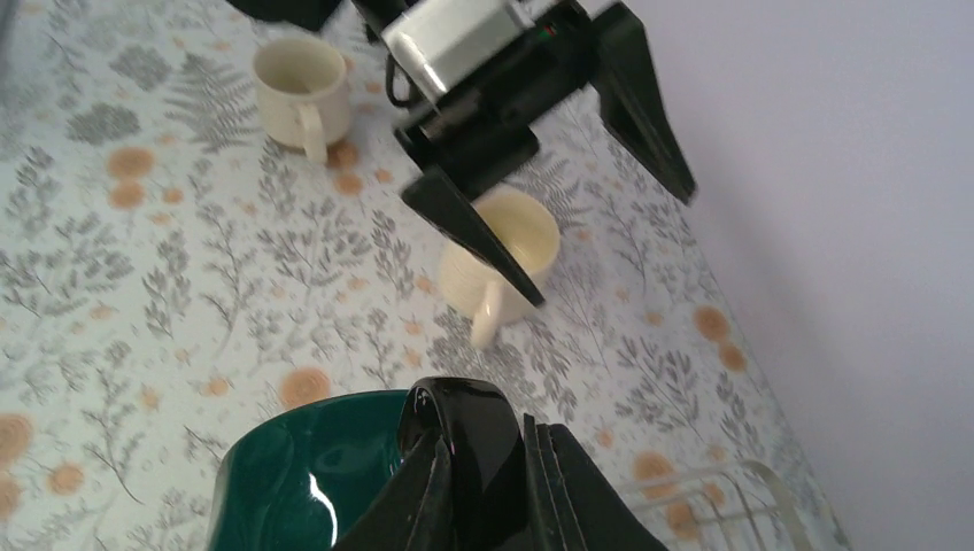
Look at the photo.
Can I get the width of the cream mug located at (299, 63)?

roughly 0.088 meters

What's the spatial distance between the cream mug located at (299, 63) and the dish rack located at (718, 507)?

roughly 0.576 meters

